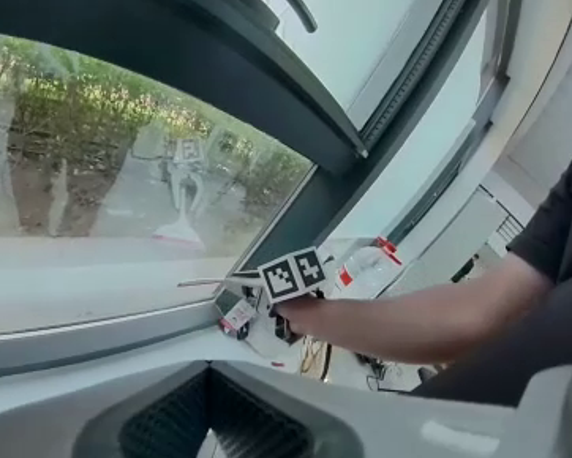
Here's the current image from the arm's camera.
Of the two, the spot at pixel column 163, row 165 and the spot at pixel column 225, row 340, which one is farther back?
The spot at pixel column 225, row 340

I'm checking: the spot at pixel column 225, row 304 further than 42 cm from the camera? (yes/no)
Yes

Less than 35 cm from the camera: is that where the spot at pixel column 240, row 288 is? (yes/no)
No

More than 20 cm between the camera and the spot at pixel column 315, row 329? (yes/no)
Yes

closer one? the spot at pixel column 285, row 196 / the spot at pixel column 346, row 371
The spot at pixel column 285, row 196

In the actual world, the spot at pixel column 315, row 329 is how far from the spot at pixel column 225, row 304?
45.9 cm

